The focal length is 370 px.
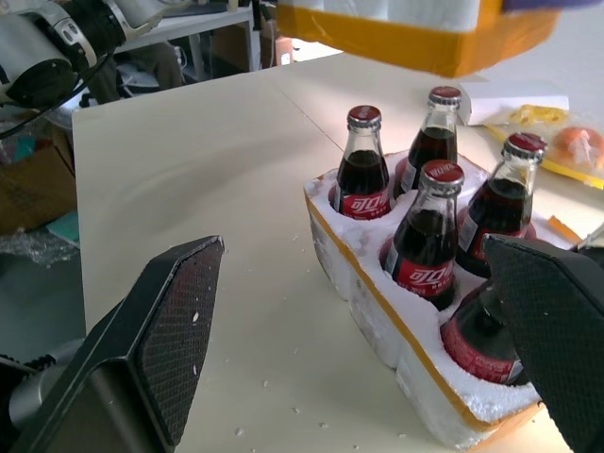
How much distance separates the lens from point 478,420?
0.681 feet

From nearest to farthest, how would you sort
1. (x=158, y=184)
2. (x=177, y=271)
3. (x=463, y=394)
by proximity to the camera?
(x=177, y=271) < (x=463, y=394) < (x=158, y=184)

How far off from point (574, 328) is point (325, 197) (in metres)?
0.296

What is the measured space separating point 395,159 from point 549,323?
12.95 inches

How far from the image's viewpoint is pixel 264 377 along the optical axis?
1.069 ft

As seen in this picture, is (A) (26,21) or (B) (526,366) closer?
(B) (526,366)

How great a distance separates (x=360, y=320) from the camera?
1.105 ft

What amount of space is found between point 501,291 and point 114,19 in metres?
0.409

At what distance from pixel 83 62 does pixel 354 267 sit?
321 millimetres

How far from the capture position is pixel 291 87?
75.5cm

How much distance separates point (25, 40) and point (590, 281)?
0.419 m

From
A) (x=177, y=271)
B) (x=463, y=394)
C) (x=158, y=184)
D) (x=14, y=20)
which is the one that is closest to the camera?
(x=177, y=271)

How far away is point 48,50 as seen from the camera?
12.88 inches

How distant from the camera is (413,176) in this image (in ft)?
1.151

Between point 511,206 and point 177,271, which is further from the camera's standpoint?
point 511,206

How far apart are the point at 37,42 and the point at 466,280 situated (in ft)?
1.382

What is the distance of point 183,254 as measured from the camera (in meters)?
0.076

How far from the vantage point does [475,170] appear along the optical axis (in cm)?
35.1

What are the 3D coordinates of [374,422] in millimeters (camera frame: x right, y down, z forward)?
(60, 155, 294)

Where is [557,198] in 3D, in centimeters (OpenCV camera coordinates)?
(32.9, -3.6, 46.9)

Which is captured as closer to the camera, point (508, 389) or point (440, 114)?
point (508, 389)

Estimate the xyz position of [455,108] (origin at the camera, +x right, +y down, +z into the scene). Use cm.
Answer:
(13.6, -10.3, 32.1)

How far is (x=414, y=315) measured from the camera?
9.89 inches
